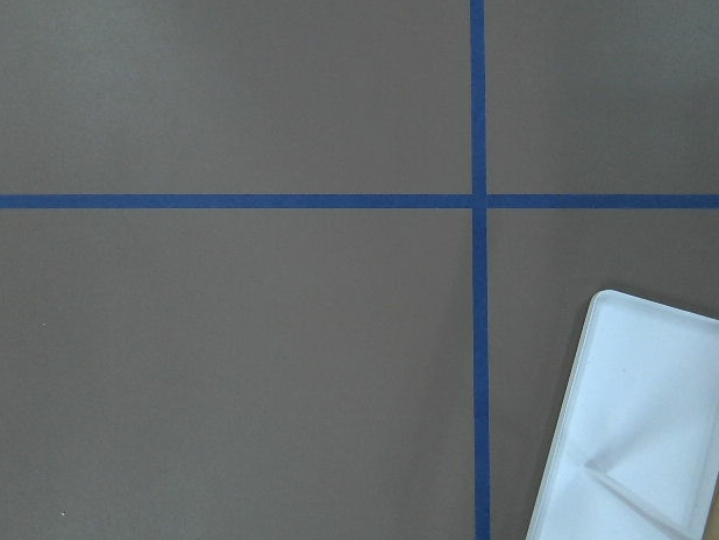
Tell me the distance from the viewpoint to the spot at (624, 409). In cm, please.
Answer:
~36.2 cm.
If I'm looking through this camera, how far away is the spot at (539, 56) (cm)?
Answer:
~38.5 cm.
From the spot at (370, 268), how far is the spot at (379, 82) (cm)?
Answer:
~13.4 cm.
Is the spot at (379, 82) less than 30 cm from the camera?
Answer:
Nope.
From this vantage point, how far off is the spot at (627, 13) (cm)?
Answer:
~38.4 cm.
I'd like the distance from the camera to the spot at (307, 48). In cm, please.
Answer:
~39.4 cm.
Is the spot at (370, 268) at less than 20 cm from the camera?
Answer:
Nope.
